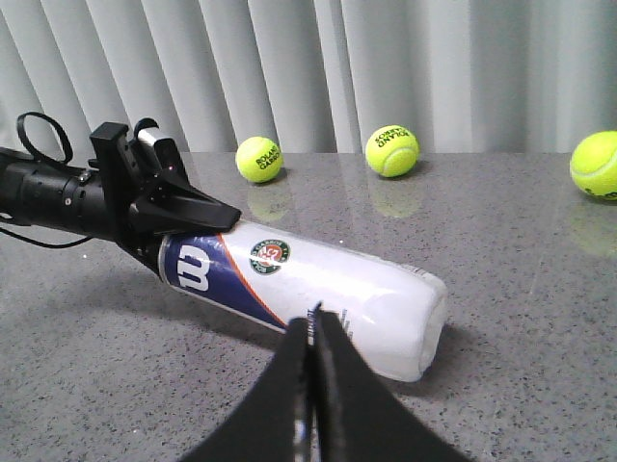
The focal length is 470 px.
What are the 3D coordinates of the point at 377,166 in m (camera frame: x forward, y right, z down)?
(0.614, 0.093, -0.069)

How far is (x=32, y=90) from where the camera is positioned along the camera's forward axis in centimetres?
102.6

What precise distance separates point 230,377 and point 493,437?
183 millimetres

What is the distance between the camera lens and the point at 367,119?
718 mm

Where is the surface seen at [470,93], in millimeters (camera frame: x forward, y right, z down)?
(631, 219, -167)

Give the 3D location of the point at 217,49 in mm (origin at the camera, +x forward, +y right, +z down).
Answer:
(793, -146, -284)

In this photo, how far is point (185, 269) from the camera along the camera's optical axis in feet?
1.14

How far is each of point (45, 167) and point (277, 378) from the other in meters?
0.37

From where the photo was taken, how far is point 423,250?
1.515ft

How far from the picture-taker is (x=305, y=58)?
0.72 m

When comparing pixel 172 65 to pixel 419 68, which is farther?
pixel 172 65

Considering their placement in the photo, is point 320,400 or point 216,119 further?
point 216,119

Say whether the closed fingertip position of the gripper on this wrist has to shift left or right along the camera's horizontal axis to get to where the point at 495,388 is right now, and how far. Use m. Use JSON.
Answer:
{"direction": "right", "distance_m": 0.118}

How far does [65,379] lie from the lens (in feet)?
1.28

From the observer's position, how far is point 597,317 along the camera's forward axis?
0.34 metres

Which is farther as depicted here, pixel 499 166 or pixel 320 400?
pixel 499 166

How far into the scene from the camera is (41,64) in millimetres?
980

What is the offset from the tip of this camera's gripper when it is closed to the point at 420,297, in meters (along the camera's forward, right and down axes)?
(0.168, 0.066, 0.015)

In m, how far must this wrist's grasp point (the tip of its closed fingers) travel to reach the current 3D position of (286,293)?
0.20

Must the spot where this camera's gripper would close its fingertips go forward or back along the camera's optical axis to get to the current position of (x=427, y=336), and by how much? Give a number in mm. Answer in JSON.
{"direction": "forward", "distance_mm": 166}

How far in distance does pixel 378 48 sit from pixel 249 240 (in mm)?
430

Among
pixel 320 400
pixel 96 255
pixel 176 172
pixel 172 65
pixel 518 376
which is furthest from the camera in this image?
pixel 172 65

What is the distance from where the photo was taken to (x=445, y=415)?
0.962 ft

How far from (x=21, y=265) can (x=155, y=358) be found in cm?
31.6

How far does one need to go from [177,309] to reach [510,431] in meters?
0.30

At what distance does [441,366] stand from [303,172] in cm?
43.6

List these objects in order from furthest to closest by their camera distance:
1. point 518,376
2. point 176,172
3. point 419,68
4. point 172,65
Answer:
point 172,65, point 419,68, point 176,172, point 518,376
